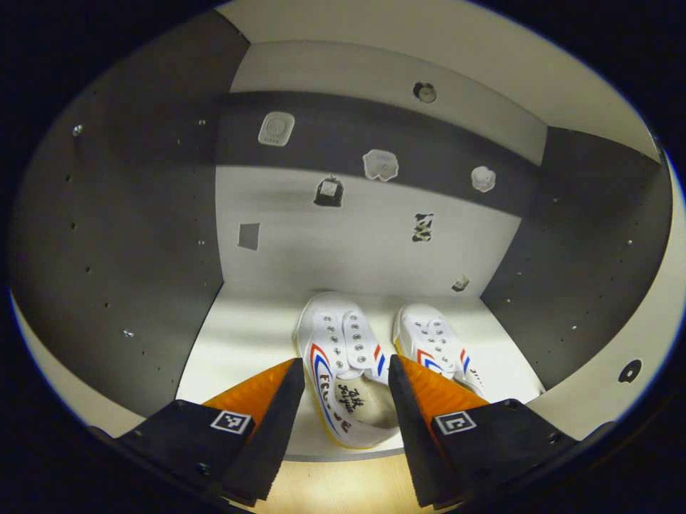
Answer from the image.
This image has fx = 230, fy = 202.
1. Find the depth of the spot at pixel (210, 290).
Around 27.2 centimetres.
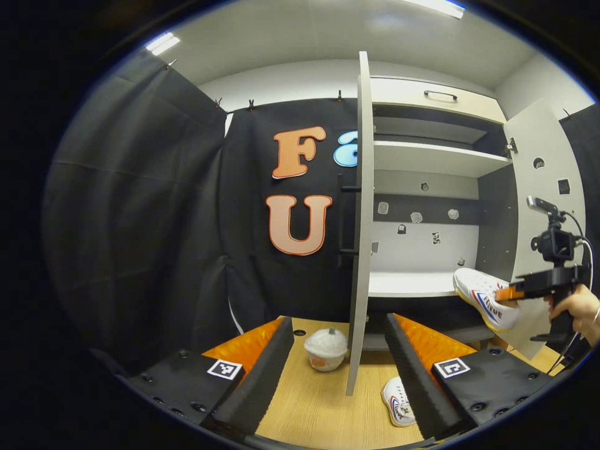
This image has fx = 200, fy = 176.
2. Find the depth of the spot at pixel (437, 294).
Around 39.9 centimetres.
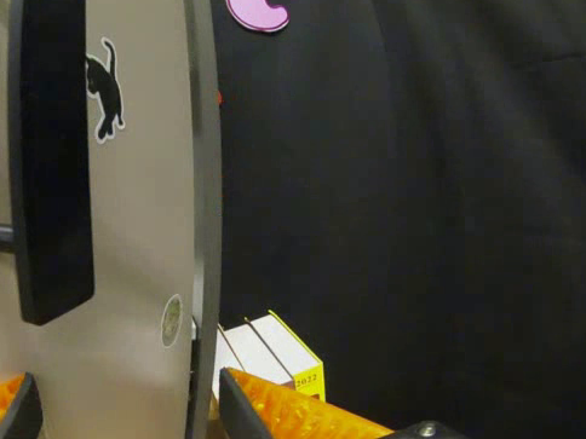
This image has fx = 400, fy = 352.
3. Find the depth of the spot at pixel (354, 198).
Around 92.5 centimetres.
